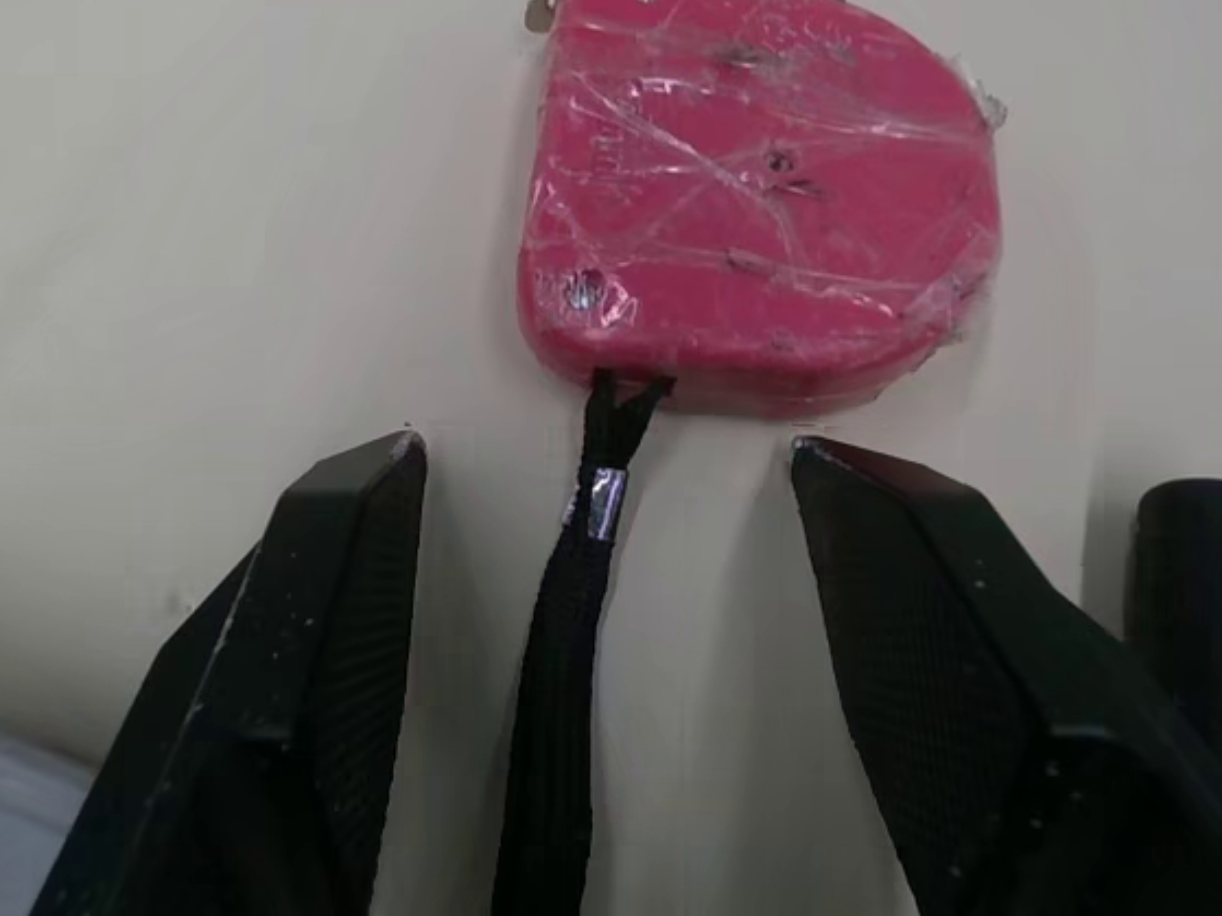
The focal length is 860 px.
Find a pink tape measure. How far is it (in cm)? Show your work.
Pixel: (753, 195)
Opposite edges: (531, 171), (997, 228)
Span in pixels = sqrt((997 - 531)**2 + (228 - 171)**2) = 469 px
Physical span ~ 5.8 cm
Distance = focal length * physical span / span in pixels = 860 * 5.8 / 469 = 10.6 cm
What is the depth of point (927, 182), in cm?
10.5
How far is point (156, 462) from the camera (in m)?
0.11
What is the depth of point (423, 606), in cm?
10.0
